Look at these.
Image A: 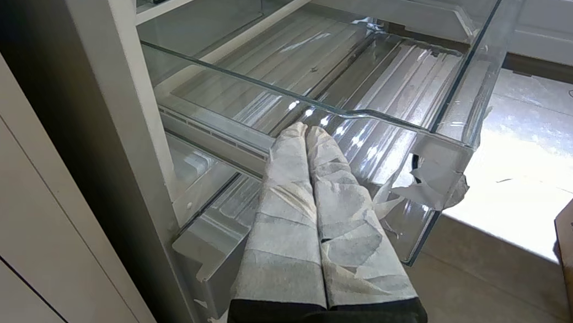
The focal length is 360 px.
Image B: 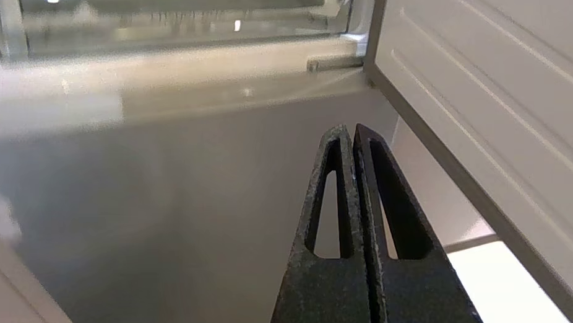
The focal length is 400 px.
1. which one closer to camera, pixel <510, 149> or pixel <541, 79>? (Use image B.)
Pixel <541, 79>
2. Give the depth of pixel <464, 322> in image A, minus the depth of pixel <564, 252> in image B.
31.5 inches
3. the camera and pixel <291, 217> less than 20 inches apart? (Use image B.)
No
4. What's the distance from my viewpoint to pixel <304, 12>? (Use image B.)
23.4 inches
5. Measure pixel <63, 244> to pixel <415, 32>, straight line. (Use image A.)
23.5 inches
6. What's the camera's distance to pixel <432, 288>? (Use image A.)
46.3 inches
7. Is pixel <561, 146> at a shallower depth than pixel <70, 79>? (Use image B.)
Yes
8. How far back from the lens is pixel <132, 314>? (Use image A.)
15.7 inches
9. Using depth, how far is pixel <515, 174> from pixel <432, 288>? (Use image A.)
28.6 inches
